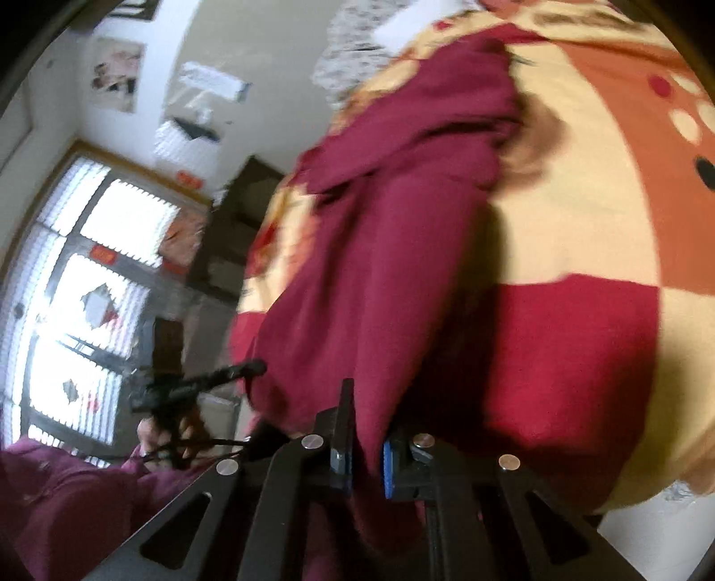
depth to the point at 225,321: 235.2 cm
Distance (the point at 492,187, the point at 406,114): 17.1 cm
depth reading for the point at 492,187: 17.3 cm
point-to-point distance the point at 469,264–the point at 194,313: 252.0 cm
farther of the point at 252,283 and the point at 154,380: the point at 252,283
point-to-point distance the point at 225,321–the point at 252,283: 205.6 cm
